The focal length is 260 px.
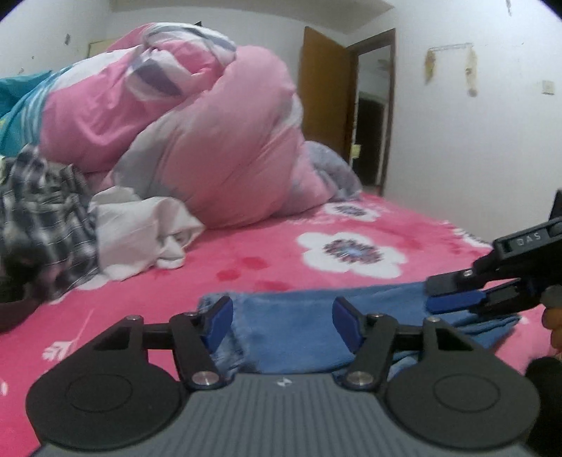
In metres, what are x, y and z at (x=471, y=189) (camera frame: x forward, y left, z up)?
(1.382, -1.257, 0.333)

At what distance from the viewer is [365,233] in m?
0.689

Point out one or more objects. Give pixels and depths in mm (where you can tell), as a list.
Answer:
- blue garment (291, 333)
- pink flowered bedspread (267, 252): 534 mm

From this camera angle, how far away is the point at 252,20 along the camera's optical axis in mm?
1880

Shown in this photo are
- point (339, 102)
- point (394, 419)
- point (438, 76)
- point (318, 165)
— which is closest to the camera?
point (394, 419)

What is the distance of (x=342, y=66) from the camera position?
2360mm

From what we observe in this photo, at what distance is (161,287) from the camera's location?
378mm

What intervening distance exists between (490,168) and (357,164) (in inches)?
83.34

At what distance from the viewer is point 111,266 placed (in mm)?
385

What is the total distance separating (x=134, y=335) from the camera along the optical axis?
0.076 meters

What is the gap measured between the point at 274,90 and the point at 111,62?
408mm

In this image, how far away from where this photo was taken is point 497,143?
112.4 centimetres

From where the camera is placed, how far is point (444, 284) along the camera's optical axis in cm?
18.8

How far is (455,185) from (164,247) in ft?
5.966

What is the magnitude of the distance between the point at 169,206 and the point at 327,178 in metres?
0.657

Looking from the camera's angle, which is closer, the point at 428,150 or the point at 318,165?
the point at 318,165

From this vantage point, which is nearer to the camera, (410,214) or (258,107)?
(258,107)

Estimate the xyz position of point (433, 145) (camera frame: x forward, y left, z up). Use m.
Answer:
(1.635, -1.136, 0.708)
